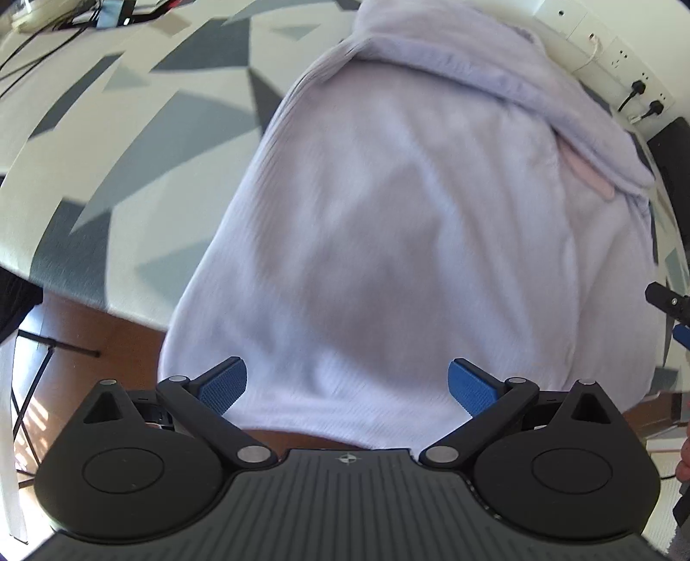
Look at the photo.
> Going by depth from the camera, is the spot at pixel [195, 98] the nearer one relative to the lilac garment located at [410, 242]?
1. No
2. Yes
1
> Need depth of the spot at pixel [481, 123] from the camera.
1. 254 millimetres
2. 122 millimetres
1
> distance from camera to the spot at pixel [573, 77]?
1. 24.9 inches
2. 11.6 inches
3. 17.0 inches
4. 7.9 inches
3
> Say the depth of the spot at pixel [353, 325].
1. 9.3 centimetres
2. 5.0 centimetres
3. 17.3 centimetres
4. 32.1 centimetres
3
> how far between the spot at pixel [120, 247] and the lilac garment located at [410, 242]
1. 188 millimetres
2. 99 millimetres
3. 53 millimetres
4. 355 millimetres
1
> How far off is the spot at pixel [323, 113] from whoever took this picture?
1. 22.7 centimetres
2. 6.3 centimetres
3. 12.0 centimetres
1
